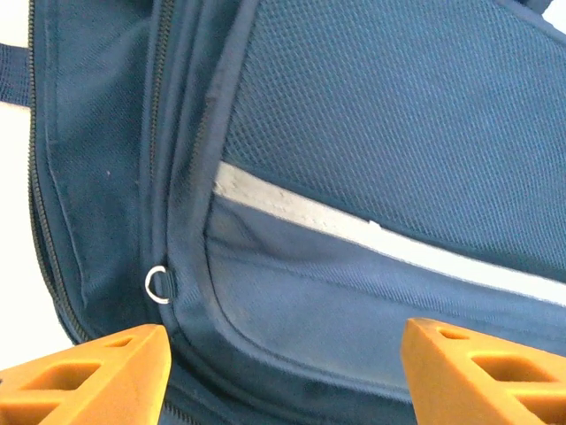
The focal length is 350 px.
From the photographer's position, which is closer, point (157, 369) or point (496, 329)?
point (157, 369)

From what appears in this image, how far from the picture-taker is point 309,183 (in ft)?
0.355

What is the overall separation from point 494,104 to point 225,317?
0.406 feet

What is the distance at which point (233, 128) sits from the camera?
0.099m

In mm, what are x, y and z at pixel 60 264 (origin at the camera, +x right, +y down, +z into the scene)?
(-72, 18, 112)

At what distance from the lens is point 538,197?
13.9 centimetres

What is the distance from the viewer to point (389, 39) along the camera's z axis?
0.360 feet

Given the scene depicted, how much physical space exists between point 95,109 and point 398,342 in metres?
0.132

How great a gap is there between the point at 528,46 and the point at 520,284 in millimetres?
92

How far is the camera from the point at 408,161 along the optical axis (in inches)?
4.67

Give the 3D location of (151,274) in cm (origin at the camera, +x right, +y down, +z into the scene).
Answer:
(-4.3, 2.1, 11.6)

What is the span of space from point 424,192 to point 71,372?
0.115m

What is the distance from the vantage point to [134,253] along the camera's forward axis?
0.394ft

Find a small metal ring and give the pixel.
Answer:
(157, 285)

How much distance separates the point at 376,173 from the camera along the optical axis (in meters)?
0.115

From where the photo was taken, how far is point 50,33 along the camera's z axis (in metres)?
0.106

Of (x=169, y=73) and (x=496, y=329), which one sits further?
(x=496, y=329)

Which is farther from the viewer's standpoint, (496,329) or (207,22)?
(496,329)
